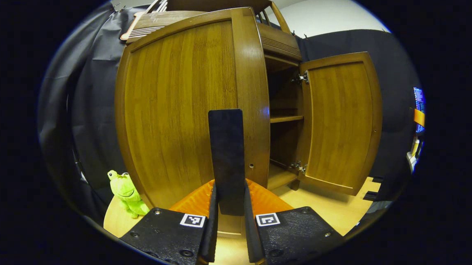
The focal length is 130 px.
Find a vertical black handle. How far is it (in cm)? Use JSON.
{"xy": [226, 160], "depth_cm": 10.9}
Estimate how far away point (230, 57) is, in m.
0.148
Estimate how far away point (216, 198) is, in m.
0.097
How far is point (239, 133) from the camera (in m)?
0.107
